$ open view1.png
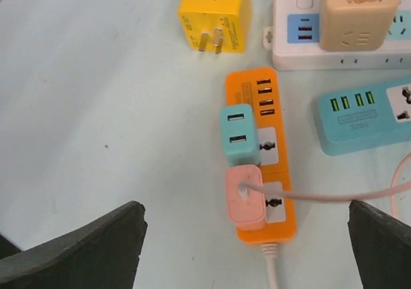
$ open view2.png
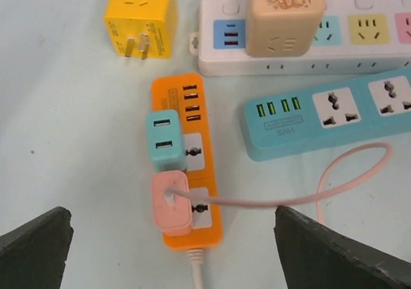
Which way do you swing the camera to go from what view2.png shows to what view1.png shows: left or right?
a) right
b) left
b) left

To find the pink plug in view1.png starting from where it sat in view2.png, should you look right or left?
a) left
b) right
b) right

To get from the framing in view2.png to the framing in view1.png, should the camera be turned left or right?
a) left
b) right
a) left

